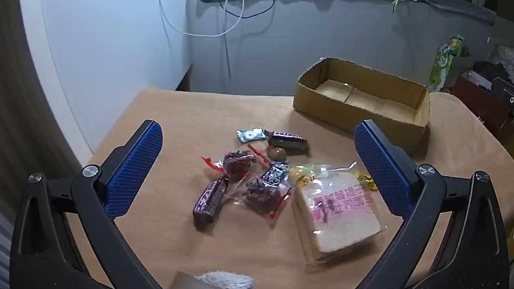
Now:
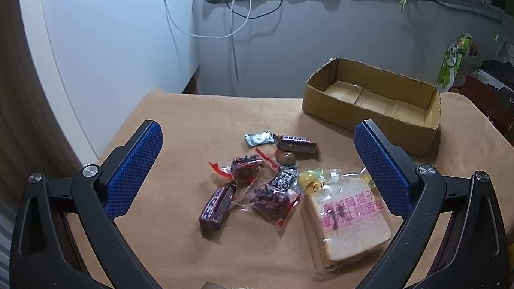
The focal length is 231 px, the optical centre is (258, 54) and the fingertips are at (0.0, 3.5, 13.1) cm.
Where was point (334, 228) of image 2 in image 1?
[324, 220]
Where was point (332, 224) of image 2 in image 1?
[322, 216]
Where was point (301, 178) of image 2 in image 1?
[292, 173]
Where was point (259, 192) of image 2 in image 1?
[251, 186]
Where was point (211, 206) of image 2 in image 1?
[204, 199]
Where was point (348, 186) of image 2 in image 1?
[338, 181]
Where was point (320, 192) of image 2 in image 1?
[310, 186]
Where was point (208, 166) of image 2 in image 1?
[201, 160]
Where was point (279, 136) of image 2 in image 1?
[270, 132]
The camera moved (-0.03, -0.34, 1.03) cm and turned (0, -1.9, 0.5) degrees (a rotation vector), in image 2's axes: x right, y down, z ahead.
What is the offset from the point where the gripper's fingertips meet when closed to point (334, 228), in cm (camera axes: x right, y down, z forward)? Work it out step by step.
Match in image 1: (324, 220)
Lens distortion: too large to triangulate
Depth ≈ 18.4 cm
Right of the camera ≈ 8.0 cm
Down from the camera ≈ 18.5 cm
Offset = (right, down, depth) - fingertips = (8.0, 18.5, 18.4) - (0.0, 3.5, 13.1) = (8.0, 15.0, 5.3) cm
Would the fingertips close on that exact spot? no
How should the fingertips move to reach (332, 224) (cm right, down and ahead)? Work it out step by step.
Match in image 1: (322, 216)
Lens distortion: too large to triangulate
Depth ≈ 18.9 cm
Right of the camera ≈ 7.9 cm
Down from the camera ≈ 18.2 cm
Offset = (right, down, depth) - fingertips = (7.9, 18.2, 18.9) - (0.0, 3.5, 13.1) = (7.9, 14.7, 5.8) cm
Would the fingertips close on that exact spot? no
